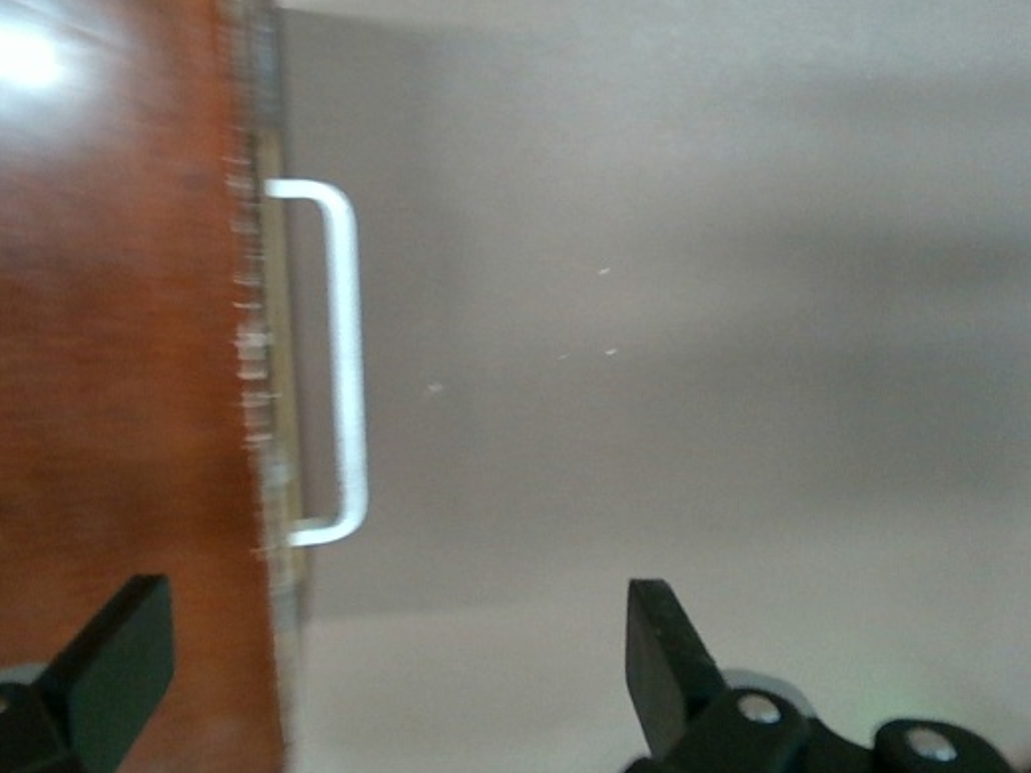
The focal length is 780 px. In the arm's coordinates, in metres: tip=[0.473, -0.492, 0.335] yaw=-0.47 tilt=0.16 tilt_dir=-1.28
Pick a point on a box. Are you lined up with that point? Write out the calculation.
Box: at (22, 320)
Spot straight below the gripper: (370, 316)
Error right in the picture: about -0.123 m
Error up in the picture: about 0.045 m
Picture right, in the arm's axes = (cos(yaw), sin(yaw)) = (cos(-0.47), sin(-0.47)) = (0.892, -0.453)
Picture up, in the arm's axes = (-sin(yaw), cos(yaw)) = (0.453, 0.892)
Move = error right * picture right + error up * picture up = -0.123 * (0.892, -0.453) + 0.045 * (0.453, 0.892) = (-0.089, 0.096) m
Target = tip + move = (0.473, -0.492) + (-0.089, 0.096) = (0.384, -0.396) m
Length of the move = sqrt((-0.089)^2 + 0.096^2) = 0.131 m
Lined up (within 0.02 m)? 0.131 >= 0.02, so no
